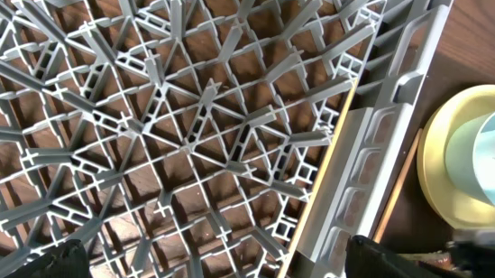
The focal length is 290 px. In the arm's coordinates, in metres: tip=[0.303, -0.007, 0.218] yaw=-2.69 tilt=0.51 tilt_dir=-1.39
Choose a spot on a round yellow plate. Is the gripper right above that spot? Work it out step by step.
Round yellow plate: pixel (468, 215)
Where the gripper would land: (181, 188)
Offset right in the picture ~ 0.346 m
Offset up in the picture ~ -0.033 m
Picture right, in the arm's axes = (cos(yaw), sin(yaw)) = (cos(-2.69), sin(-2.69)) = (-0.900, -0.436)
Picture up, in the arm's axes = (-sin(yaw), cos(yaw)) = (0.436, -0.900)
Move = offset right * picture right + offset up * picture up = 0.346 * (-0.900, -0.436) + (-0.033) * (0.436, -0.900) = (-0.326, -0.121) m
Target = tip + move = (0.303, -0.007) + (-0.326, -0.121) = (-0.023, -0.128) m
Distance to move = sqrt((-0.326)**2 + (-0.121)**2) = 0.348 m
Lined up (within 0.02 m)? 0.348 >= 0.02, so no
